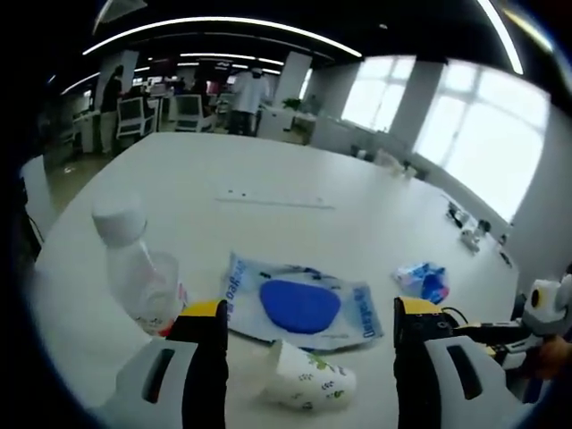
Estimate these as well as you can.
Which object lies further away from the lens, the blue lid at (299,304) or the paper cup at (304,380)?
The blue lid.
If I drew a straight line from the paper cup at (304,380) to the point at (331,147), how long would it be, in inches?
Approx. 86.6 in.
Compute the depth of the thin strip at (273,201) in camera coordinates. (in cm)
Approx. 43.2 cm.
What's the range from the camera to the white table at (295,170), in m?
Approx. 0.634 m.
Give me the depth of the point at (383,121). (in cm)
Approx. 291.9 cm.
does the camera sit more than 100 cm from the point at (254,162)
No.
